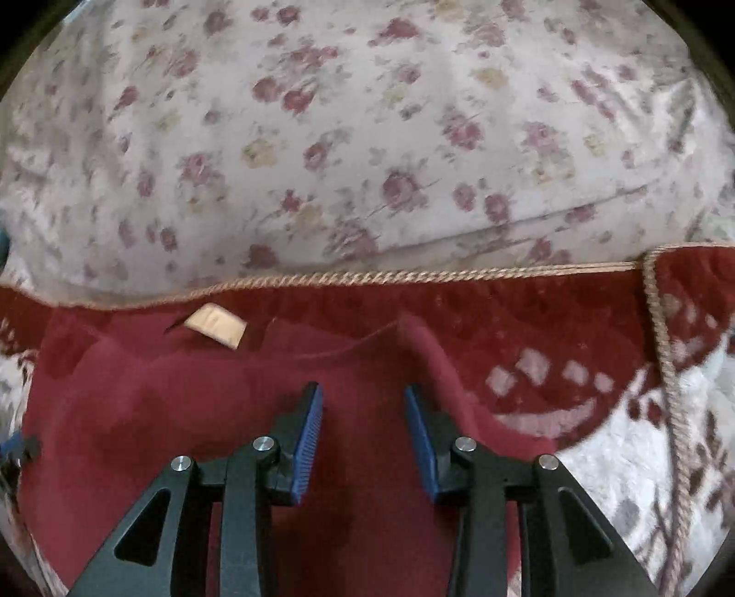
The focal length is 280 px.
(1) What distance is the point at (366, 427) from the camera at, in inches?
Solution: 4.7in
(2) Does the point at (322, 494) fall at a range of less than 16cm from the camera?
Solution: yes
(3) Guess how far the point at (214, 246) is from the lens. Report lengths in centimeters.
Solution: 20.4cm
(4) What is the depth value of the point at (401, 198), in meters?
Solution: 0.176m
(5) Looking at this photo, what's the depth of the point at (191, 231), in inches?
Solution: 7.8in
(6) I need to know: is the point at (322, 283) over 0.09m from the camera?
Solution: yes
